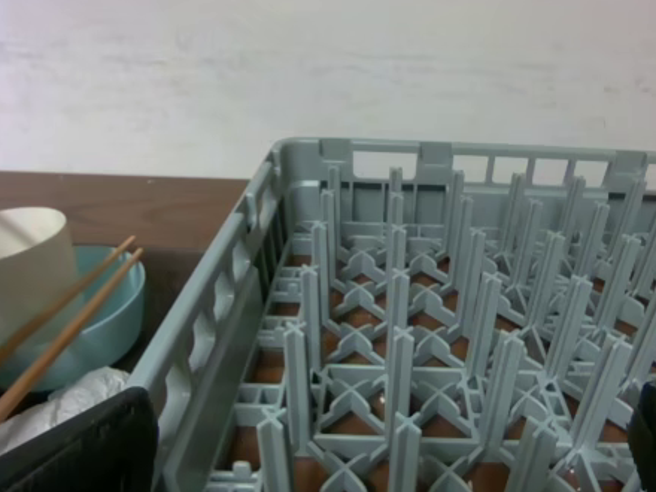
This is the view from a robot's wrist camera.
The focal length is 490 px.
- What is the separation between the fingertips and the cup at pixel (x=3, y=291)?
a) 62 centimetres
b) 291 centimetres
c) 135 centimetres
d) 29 centimetres
- d
